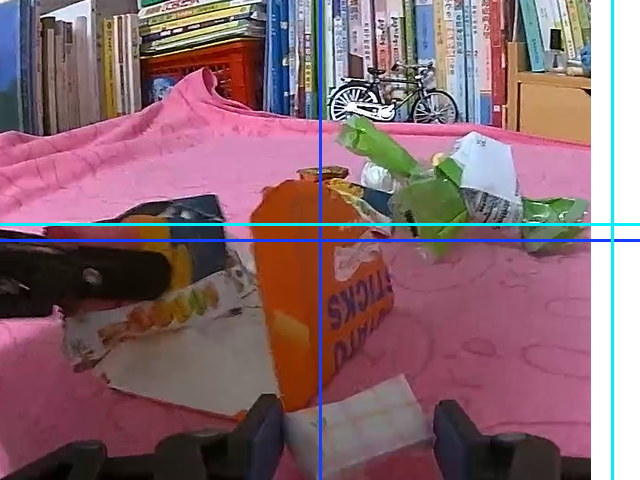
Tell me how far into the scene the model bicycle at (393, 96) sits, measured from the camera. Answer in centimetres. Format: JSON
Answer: {"result_cm": 72.8}
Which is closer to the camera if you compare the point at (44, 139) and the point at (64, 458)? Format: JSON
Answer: {"result": "point at (64, 458)"}
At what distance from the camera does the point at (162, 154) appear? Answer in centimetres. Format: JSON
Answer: {"result_cm": 68.0}
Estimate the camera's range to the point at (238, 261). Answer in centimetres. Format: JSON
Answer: {"result_cm": 23.8}
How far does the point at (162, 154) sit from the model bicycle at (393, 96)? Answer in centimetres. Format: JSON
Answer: {"result_cm": 31.3}
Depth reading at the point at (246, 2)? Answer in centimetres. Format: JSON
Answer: {"result_cm": 75.8}
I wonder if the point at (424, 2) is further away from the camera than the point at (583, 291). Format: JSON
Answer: {"result": true}
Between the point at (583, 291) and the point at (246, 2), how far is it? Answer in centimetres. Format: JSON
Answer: {"result_cm": 66.2}
